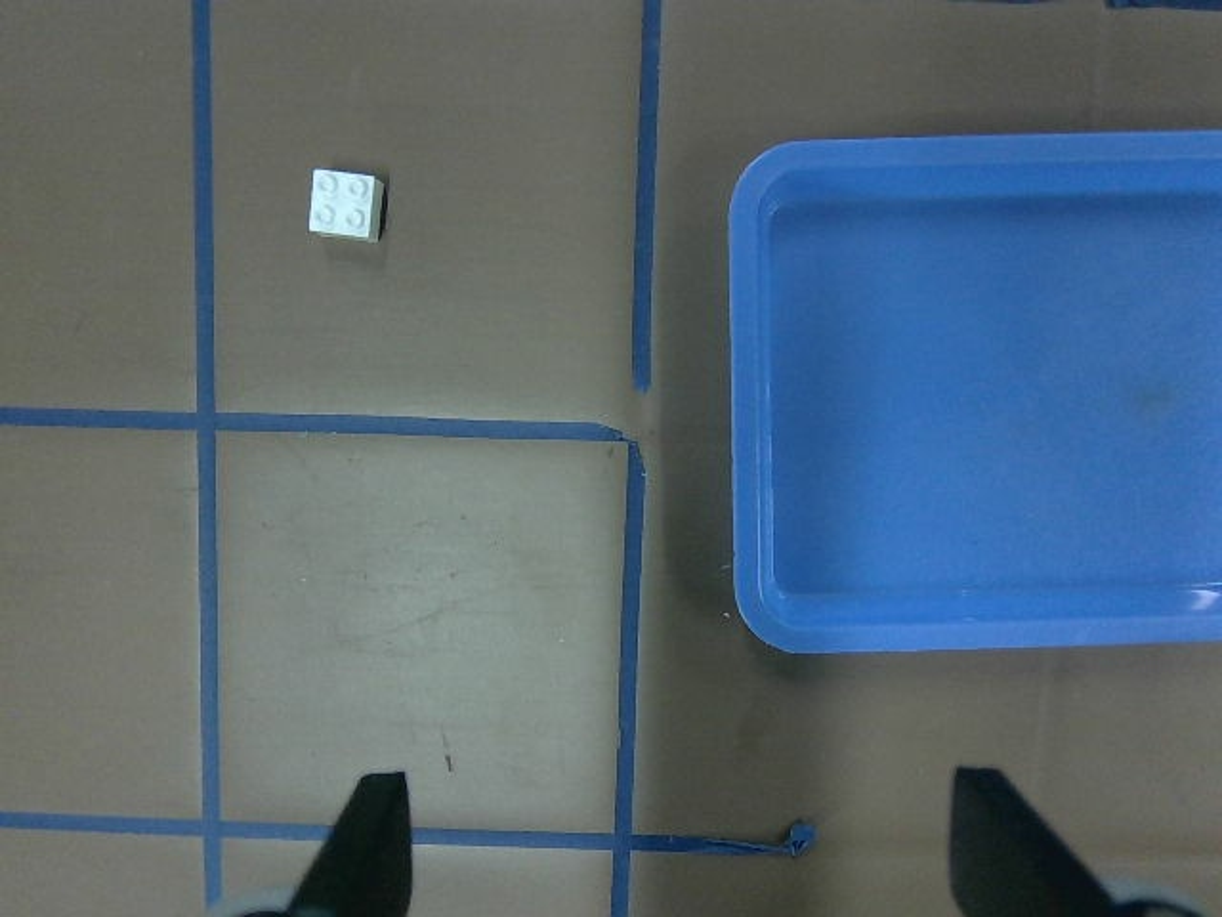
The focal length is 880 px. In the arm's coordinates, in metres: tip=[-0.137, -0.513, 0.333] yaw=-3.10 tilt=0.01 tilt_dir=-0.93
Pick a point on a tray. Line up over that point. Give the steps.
Tray: at (978, 319)
Going straight down, the gripper lands at: (641, 504)
Offset right in the picture: about 0.185 m
Offset up in the picture: about 0.101 m
Picture right, in the arm's axes = (cos(yaw), sin(yaw)) = (cos(-3.10), sin(-3.10)) = (-0.999, -0.042)
Picture up, in the arm's axes = (-sin(yaw), cos(yaw)) = (0.042, -0.999)
Move = offset right * picture right + offset up * picture up = 0.185 * (-0.999, -0.042) + 0.101 * (0.042, -0.999) = (-0.181, -0.109) m
New position = tip + move = (-0.137, -0.513) + (-0.181, -0.109) = (-0.318, -0.622) m
Length of the move = sqrt((-0.181)^2 + (-0.109)^2) = 0.211 m
Lined up before moving (within 0.02 m)? 0.211 >= 0.02, so no
